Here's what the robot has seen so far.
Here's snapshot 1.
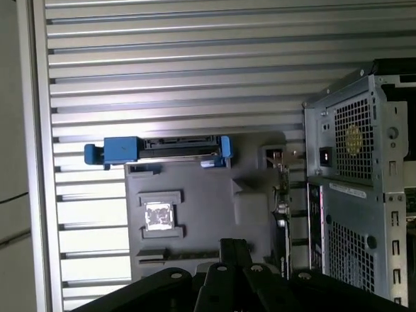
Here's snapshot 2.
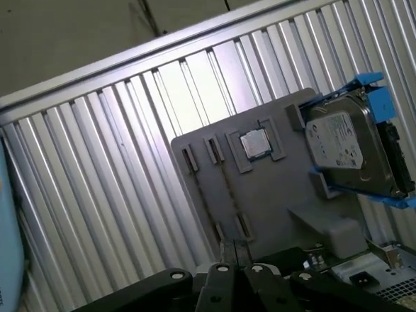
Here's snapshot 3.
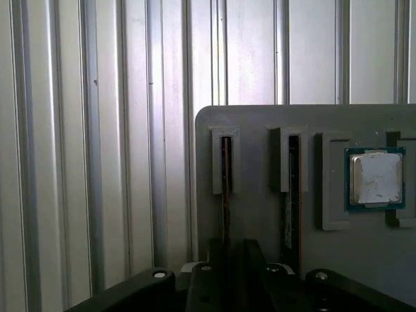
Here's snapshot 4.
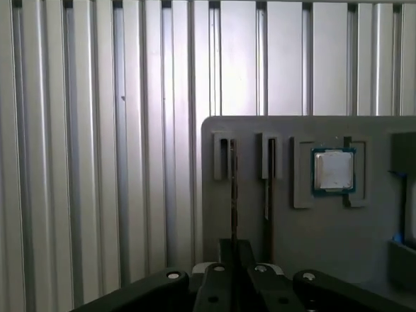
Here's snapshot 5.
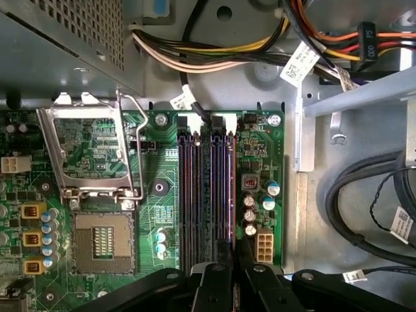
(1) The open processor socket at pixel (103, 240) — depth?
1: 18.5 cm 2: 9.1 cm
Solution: 1
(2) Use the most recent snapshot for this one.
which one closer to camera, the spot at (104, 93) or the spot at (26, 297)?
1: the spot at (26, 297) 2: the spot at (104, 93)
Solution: 2
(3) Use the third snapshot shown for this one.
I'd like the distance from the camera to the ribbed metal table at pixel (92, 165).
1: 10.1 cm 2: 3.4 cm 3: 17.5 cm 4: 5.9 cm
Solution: 3
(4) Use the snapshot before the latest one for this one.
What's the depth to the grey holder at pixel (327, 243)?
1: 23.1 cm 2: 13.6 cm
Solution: 1
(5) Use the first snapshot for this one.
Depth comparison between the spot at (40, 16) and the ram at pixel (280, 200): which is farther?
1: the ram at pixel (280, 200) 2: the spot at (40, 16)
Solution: 2
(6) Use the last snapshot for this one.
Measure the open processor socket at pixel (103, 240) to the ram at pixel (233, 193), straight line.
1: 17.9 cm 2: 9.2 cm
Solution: 2
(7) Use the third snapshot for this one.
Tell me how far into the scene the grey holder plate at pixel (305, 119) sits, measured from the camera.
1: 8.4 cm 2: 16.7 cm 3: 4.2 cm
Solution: 2
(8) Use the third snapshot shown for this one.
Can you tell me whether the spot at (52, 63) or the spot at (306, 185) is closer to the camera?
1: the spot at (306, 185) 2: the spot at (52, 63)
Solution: 1
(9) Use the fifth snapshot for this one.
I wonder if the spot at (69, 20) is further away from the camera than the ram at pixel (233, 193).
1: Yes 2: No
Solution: 2
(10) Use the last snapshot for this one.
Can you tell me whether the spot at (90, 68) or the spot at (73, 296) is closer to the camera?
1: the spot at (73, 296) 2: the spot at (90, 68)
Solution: 2
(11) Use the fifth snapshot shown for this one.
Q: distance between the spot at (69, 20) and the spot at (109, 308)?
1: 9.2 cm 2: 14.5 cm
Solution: 1
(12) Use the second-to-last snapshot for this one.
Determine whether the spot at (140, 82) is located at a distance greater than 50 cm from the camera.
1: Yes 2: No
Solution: 2
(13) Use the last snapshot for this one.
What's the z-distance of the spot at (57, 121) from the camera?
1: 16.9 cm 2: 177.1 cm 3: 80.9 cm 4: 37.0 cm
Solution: 1
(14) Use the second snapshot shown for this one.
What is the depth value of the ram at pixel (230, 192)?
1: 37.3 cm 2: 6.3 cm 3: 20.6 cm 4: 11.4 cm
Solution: 1
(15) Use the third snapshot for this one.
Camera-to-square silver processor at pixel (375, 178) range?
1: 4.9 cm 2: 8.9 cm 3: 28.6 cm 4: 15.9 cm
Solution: 4
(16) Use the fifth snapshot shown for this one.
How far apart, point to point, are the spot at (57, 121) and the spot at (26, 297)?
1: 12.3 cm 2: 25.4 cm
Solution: 1
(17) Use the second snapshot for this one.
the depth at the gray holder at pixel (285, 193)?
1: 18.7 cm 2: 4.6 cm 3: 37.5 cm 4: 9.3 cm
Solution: 3
